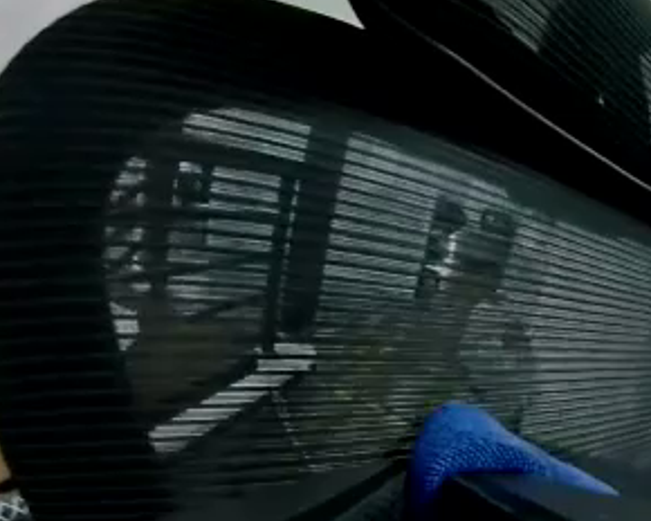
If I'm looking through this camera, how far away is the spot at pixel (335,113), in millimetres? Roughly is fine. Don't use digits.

One hundred nine millimetres

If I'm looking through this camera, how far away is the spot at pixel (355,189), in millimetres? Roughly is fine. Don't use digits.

One hundred twelve millimetres

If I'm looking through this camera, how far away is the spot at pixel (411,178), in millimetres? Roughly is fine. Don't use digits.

One hundred fifteen millimetres

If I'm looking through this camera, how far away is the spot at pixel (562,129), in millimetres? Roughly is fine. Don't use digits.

One hundred sixteen millimetres

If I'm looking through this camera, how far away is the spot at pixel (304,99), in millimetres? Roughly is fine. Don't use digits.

One hundred seven millimetres

